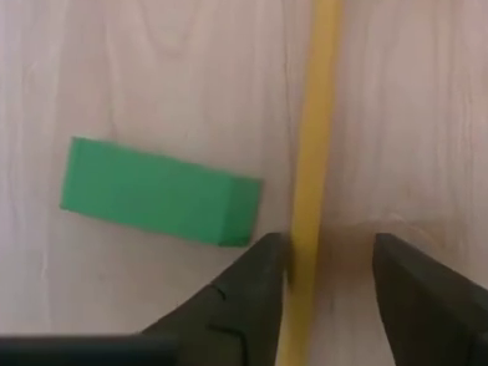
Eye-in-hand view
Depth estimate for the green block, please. ~96 millimeters
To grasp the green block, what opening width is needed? ~19 millimeters
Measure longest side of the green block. ~47 millimeters
